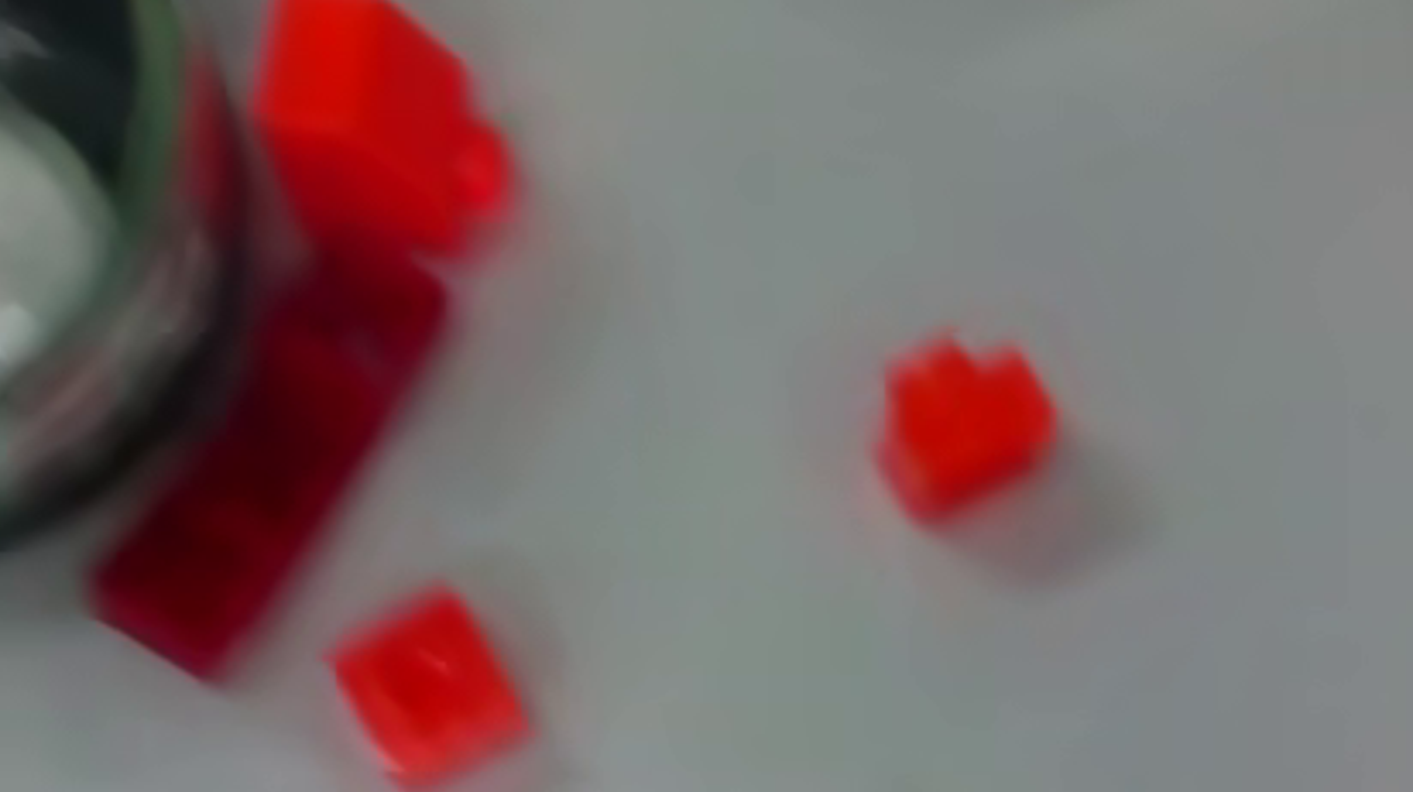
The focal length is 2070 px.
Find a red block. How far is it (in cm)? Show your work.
Position in the image: (385, 152)
Edges: (364, 236), (408, 18)
Span in the image = sqrt((408 - 364)**2 + (236 - 18)**2) = 222 px
Physical span ~ 2.5 cm
Distance = focal length * physical span / span in the image = 2070 * 2.5 / 222 = 23.3 cm
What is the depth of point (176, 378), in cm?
22.5
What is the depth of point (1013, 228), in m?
0.242
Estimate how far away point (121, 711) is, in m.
0.231
